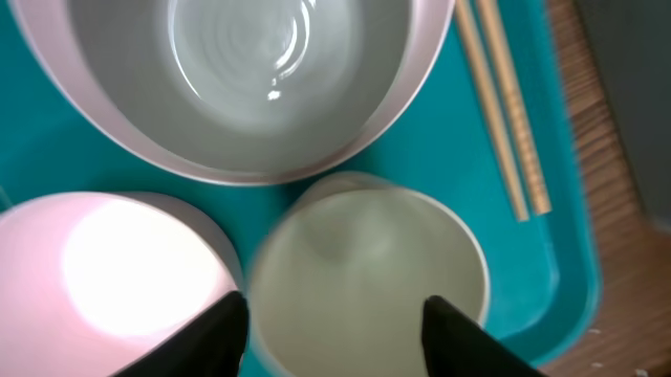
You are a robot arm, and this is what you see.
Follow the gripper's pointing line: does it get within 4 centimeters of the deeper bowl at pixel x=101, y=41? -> no
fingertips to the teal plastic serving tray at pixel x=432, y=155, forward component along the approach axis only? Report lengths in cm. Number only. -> 10.2
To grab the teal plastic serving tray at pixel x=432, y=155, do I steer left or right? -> right
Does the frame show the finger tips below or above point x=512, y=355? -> above
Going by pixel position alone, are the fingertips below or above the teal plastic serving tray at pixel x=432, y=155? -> below
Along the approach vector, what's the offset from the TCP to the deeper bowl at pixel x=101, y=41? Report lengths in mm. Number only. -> 64
